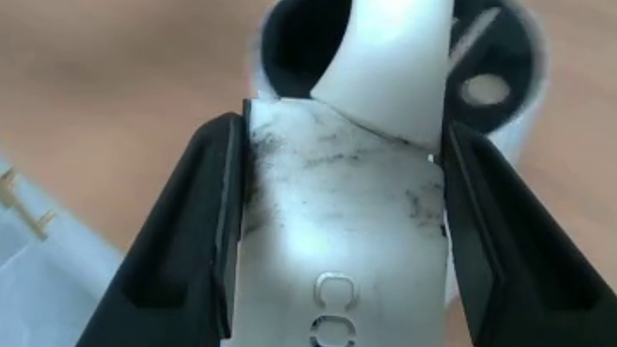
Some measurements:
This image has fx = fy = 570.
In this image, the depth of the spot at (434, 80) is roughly 12.0 centimeters.
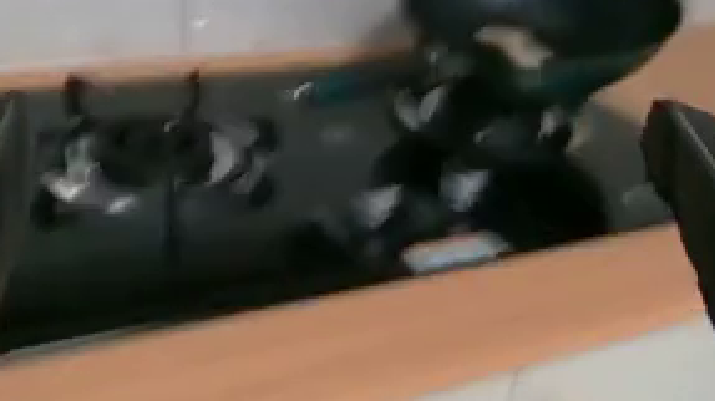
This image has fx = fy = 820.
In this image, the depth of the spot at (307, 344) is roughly 55.6 centimeters.
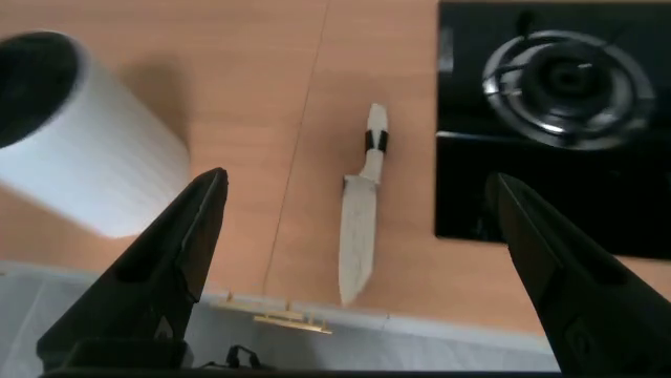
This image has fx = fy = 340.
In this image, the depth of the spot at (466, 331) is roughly 38.9 centimeters.
